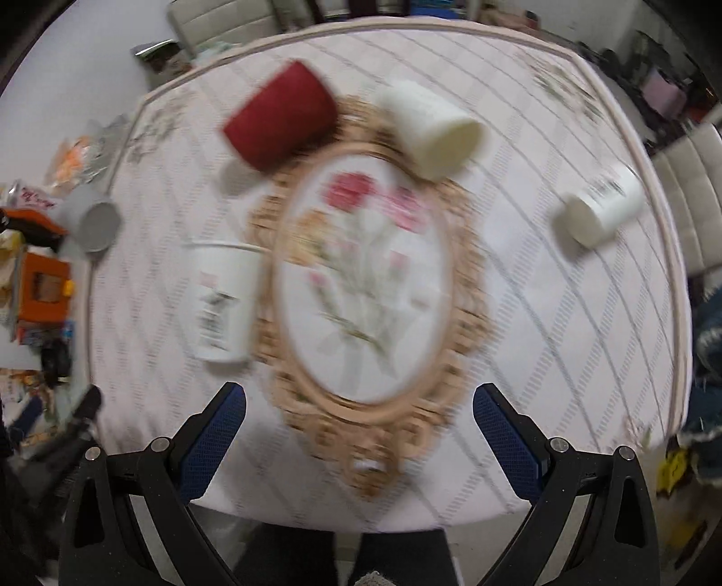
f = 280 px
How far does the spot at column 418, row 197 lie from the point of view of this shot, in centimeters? 23.0 cm
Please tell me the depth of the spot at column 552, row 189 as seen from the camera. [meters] 0.216 m
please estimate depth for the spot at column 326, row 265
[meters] 0.232 m
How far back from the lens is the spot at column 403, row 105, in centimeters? 18.7 cm
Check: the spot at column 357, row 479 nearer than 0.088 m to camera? no
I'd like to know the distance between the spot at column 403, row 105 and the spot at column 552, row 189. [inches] 6.8 in
